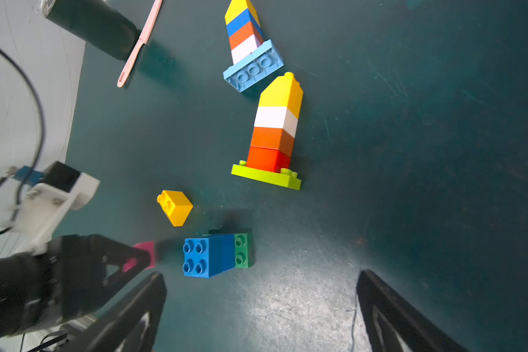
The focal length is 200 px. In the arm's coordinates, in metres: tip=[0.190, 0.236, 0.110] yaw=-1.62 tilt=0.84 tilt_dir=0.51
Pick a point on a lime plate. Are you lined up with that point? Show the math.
Lime plate: pixel (265, 176)
Going straight down, the gripper lands at: (314, 254)
Gap right in the picture: about -0.032 m
Gap up in the picture: about 0.064 m
Picture right, in the arm's axes = (cos(yaw), sin(yaw)) = (cos(-1.62), sin(-1.62)) = (-0.049, -0.999)
Picture up, in the arm's axes = (-sin(yaw), cos(yaw)) = (0.999, -0.049)
Move = gap right * picture right + gap up * picture up = -0.032 * (-0.049, -0.999) + 0.064 * (0.999, -0.049) = (0.066, 0.029) m
Goal = tip + move = (0.190, 0.236) + (0.066, 0.029) = (0.256, 0.265) m
Length of the move = sqrt(0.066^2 + 0.029^2) = 0.072 m
Lined up (within 0.02 m)? 0.072 >= 0.02, so no
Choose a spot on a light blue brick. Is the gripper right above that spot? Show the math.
Light blue brick: pixel (254, 66)
Going straight down, the gripper lands at: (314, 254)
Gap right in the picture: about -0.052 m
Gap up in the picture: about 0.188 m
Picture right, in the arm's axes = (cos(yaw), sin(yaw)) = (cos(-1.62), sin(-1.62)) = (-0.049, -0.999)
Picture up, in the arm's axes = (-sin(yaw), cos(yaw)) = (0.999, -0.049)
Move = gap right * picture right + gap up * picture up = -0.052 * (-0.049, -0.999) + 0.188 * (0.999, -0.049) = (0.190, 0.043) m
Goal = tip + move = (0.190, 0.236) + (0.190, 0.043) = (0.380, 0.279) m
Length of the move = sqrt(0.190^2 + 0.043^2) = 0.195 m
Lined up (within 0.02 m)? 0.195 >= 0.02, so no
